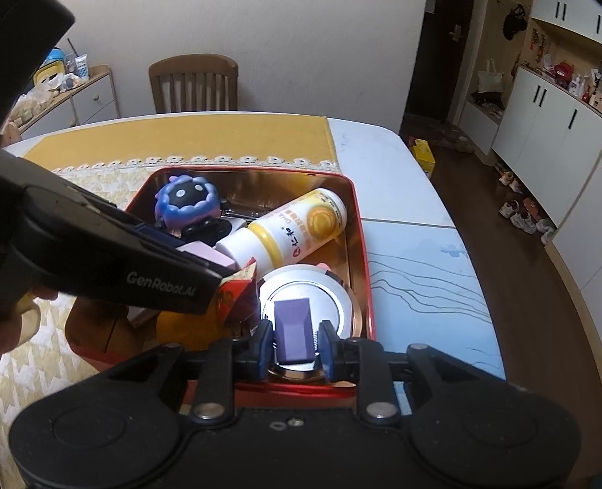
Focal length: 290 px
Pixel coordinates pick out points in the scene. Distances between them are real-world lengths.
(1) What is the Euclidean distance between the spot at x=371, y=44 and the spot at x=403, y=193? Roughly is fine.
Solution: approx 918 mm
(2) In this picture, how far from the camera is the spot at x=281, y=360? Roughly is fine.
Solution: Somewhere near 125 mm.
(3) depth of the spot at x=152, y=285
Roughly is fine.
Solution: Close to 88 mm.
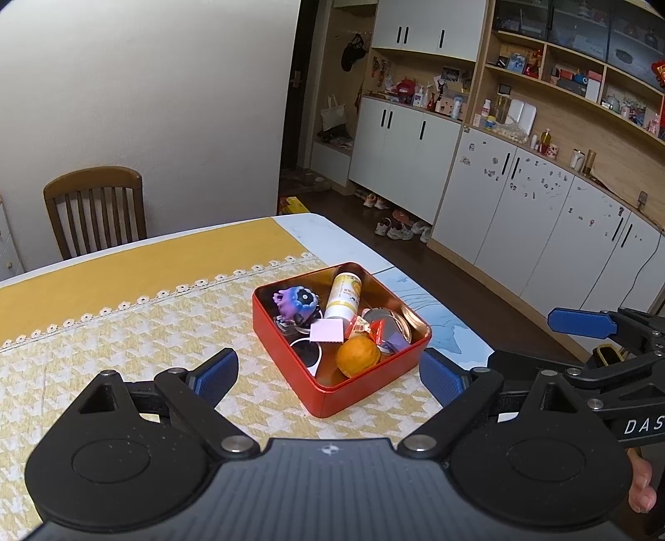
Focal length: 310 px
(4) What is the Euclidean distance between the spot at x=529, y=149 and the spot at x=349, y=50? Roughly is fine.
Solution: approx 2073 mm
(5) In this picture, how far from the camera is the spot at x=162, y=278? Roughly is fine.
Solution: Somewhere near 478 mm.
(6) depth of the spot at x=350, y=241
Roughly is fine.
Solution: Close to 673 mm.
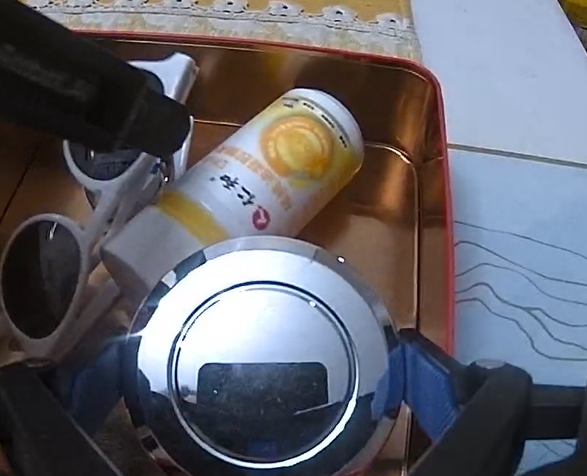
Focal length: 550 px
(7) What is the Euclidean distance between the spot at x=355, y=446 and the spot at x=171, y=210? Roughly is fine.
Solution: approx 99 mm
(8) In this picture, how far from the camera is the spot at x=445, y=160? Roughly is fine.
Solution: Somewhere near 180 mm.
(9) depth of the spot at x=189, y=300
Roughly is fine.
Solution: Close to 124 mm.
